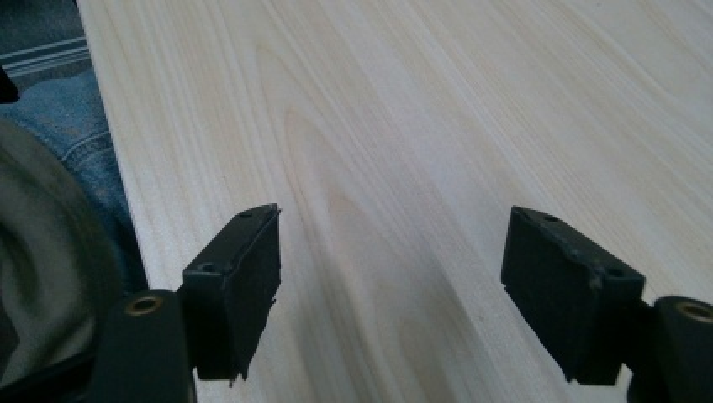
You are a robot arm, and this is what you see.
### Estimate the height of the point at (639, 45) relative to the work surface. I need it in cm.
0.0

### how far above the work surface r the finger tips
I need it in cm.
2.0

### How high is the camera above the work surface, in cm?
12.4

